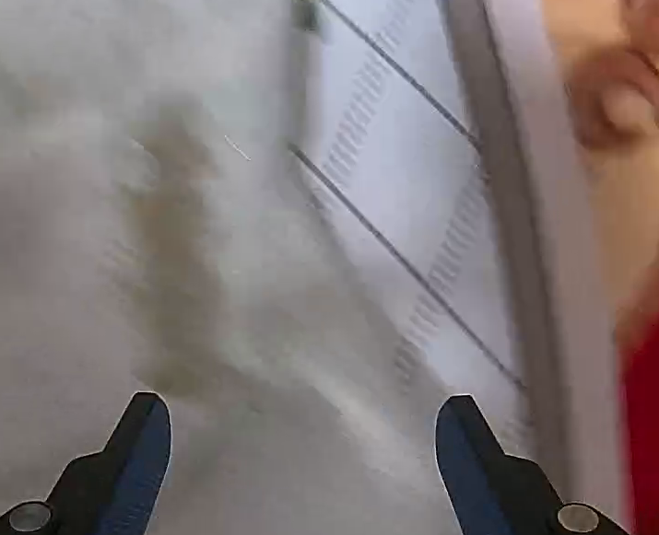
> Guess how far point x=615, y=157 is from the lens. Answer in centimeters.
about 25.8 centimeters
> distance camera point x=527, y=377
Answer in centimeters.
about 25.8 centimeters
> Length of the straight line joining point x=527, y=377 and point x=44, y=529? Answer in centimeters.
about 23.4 centimeters
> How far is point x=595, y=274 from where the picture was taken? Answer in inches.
about 10.1 inches
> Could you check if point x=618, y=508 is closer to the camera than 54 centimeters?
yes
